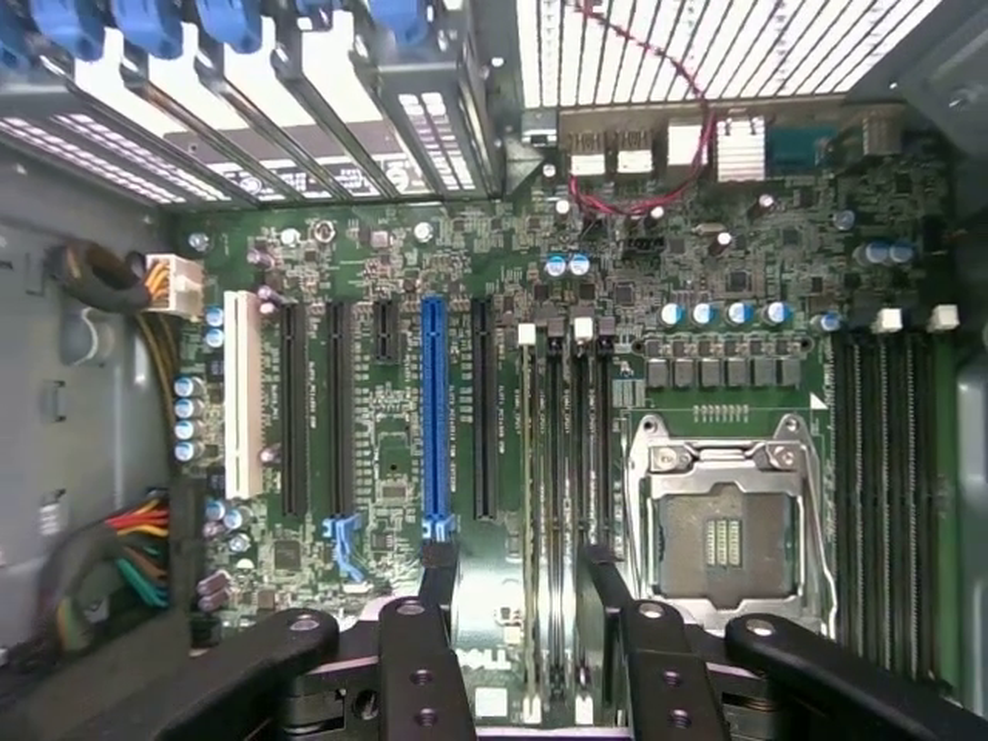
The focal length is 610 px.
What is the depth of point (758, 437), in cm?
24.5
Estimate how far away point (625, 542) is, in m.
0.248
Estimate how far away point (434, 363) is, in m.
0.253
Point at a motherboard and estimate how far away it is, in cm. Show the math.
Location: (522, 378)
Opposite edges: (188, 470), (947, 420)
Span in the image = √((947 - 188)² + (470 - 420)²) = 761 px
Physical span ≈ 31.6 cm
Distance from the camera = focal length · physical span / span in the image = 610 · 31.6 / 761 = 25.3 cm
